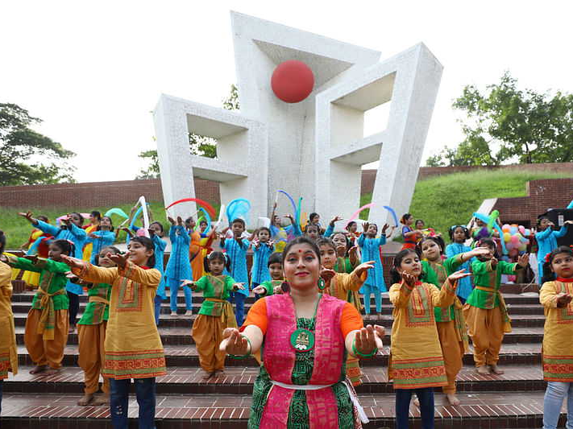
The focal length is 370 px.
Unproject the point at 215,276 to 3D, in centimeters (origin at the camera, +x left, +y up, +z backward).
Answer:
(84, -73, -436)

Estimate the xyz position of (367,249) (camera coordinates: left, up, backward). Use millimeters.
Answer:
(-1391, -615, -6508)

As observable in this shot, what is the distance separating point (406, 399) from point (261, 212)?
9.94m

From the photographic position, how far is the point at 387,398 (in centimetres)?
380

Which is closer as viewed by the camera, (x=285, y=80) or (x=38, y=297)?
(x=38, y=297)

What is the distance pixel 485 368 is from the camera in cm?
431

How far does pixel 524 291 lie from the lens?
296 inches

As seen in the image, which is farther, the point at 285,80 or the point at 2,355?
the point at 285,80

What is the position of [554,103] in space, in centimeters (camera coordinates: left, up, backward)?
(-1768, 736, -2531)

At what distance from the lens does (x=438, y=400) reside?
368 cm

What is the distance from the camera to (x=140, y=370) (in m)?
2.83

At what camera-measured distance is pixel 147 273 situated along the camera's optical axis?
9.73 ft

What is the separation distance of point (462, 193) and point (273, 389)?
17.6 metres

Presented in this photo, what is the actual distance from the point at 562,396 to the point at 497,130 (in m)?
28.0

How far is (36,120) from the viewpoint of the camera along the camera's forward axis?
25.3 meters

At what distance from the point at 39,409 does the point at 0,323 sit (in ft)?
3.52

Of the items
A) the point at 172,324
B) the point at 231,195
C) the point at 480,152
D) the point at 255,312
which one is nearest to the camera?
the point at 255,312

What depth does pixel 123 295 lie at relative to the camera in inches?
116

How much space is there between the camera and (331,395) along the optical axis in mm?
1675

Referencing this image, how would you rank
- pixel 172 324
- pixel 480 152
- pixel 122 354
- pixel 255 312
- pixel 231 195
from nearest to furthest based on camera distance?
pixel 255 312, pixel 122 354, pixel 172 324, pixel 231 195, pixel 480 152

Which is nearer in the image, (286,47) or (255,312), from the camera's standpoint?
(255,312)

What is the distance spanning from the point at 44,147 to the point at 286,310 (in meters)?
29.4

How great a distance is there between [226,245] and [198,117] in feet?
23.2
